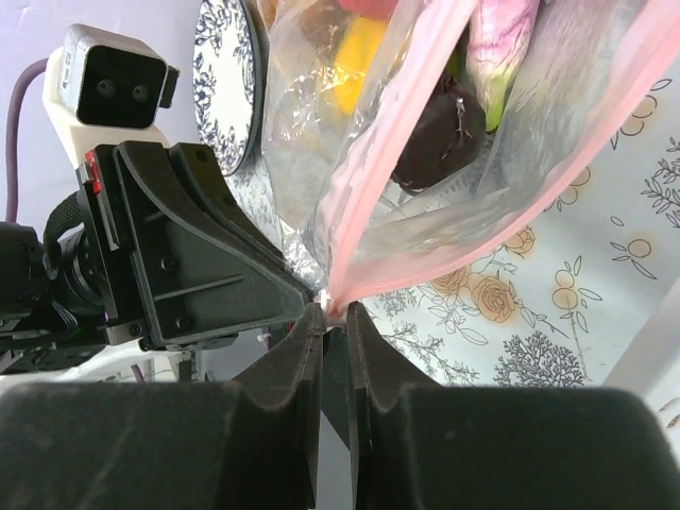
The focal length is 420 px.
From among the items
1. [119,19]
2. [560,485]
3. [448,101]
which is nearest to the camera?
[560,485]

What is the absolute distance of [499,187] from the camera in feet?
0.757

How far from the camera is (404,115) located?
133mm

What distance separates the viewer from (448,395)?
3.6 cm

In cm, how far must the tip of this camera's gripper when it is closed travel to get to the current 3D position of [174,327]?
8.8

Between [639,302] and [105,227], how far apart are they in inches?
9.53

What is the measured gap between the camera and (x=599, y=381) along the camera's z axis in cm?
19.8

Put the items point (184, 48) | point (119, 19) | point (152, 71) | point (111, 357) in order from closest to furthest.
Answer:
point (152, 71) < point (111, 357) < point (119, 19) < point (184, 48)

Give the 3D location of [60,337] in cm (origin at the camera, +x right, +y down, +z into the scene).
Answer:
(-18.8, 5.2, 27.6)

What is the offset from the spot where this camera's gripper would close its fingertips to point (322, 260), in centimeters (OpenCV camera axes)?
(-0.5, -1.9, 1.0)

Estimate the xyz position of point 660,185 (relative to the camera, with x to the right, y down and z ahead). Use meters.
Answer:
(0.130, -0.030, 0.167)

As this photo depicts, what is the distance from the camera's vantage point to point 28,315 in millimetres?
235

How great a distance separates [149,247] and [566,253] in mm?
198

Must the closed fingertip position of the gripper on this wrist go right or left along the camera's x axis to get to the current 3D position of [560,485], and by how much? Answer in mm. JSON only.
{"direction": "right", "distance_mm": 17}

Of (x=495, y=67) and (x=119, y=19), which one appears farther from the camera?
(x=119, y=19)

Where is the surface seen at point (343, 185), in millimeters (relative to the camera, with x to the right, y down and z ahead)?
(1, -26, 148)

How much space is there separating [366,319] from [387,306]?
0.673ft

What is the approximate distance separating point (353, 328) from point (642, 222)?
0.141 m

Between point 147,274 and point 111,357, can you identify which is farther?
point 111,357

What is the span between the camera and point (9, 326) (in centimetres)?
24.7

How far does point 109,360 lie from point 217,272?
0.296 m

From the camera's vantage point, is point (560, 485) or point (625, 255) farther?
point (625, 255)

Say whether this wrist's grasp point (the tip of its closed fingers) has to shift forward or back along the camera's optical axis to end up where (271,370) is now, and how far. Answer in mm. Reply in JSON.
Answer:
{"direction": "back", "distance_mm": 63}

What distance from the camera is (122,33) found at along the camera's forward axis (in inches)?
20.71

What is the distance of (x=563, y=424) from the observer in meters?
0.032

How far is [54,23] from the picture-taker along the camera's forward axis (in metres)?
0.487

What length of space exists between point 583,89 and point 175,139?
1.887ft
